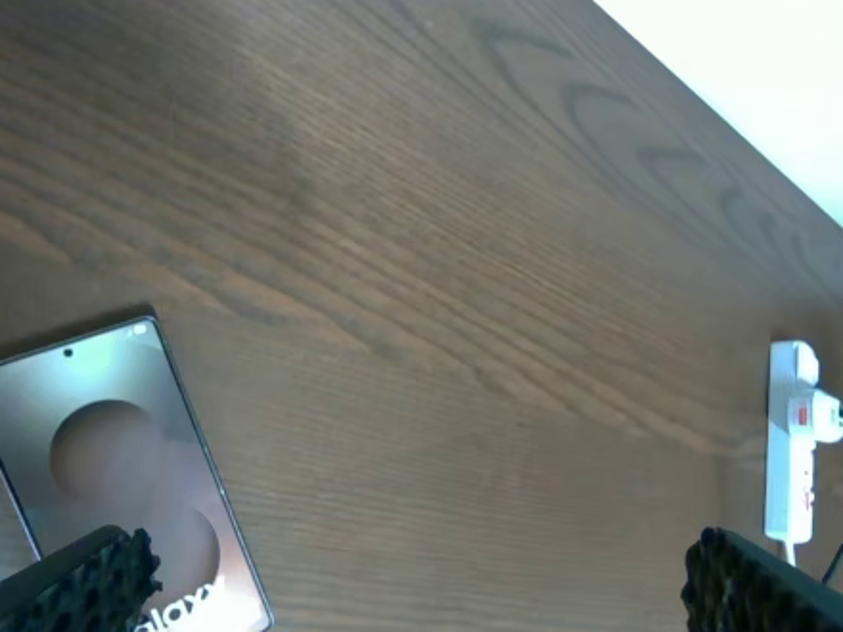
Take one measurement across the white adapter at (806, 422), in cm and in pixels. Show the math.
Physical size ~ 20.6 cm
Opposite edges: (803, 543), (809, 346)
Size in the image = sqrt((809 - 803)**2 + (543 - 346)**2) = 197 px
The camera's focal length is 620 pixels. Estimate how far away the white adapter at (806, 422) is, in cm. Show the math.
Distance = focal length * physical size / size in the image = 620 * 20.6 / 197 = 64.8 cm
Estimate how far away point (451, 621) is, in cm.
38.3
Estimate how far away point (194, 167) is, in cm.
31.2
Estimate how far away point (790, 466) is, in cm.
63.4
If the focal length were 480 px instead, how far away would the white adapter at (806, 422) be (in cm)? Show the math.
Distance = focal length * physical size / size in the image = 480 * 20.6 / 197 = 50.2 cm
